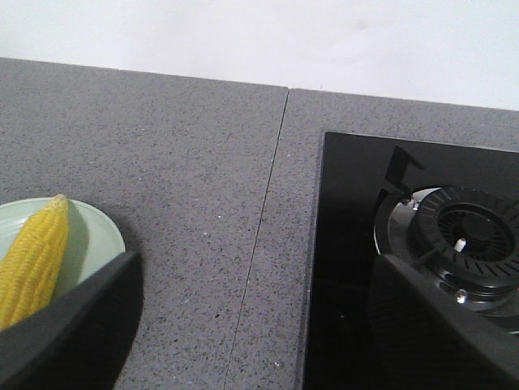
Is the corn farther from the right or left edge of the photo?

right

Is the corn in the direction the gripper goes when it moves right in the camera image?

no

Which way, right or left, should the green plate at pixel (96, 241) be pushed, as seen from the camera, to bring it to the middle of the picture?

right

